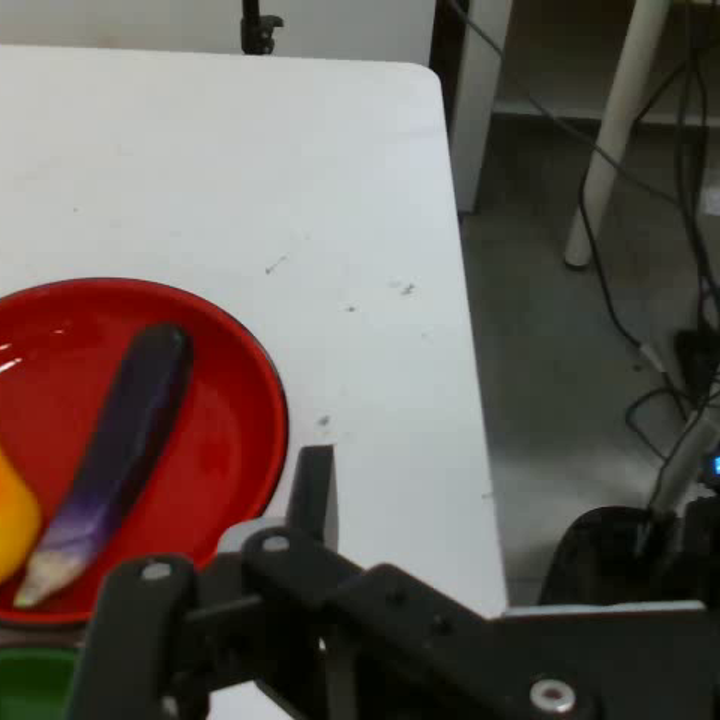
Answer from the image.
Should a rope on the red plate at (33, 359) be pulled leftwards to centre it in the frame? no
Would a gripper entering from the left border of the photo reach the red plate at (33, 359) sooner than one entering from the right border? yes
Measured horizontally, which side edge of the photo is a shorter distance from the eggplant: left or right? left
